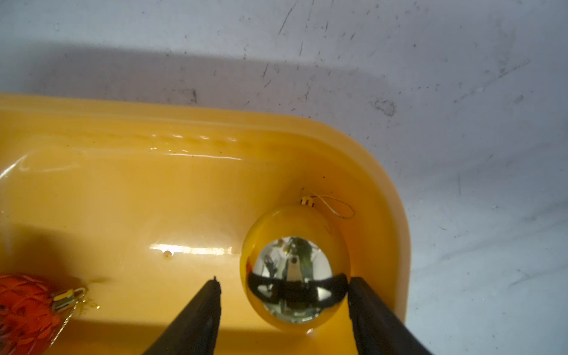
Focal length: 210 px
| the surface at [372, 305] depth from viewpoint (centimetres) | 8 |
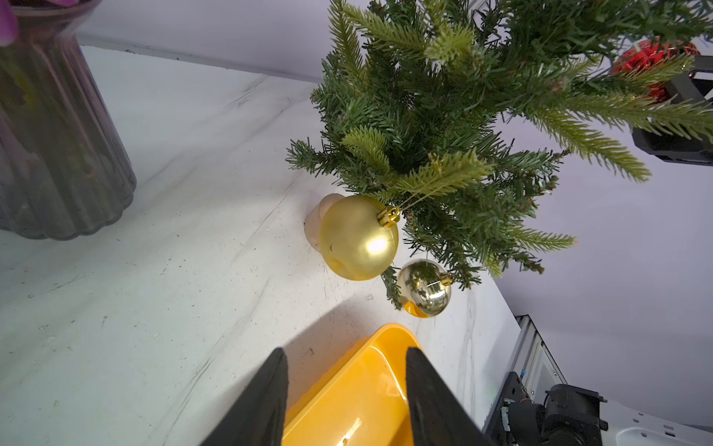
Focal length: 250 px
| the matte gold ornament at [359, 238] depth from viewpoint (centimetres) | 16 |
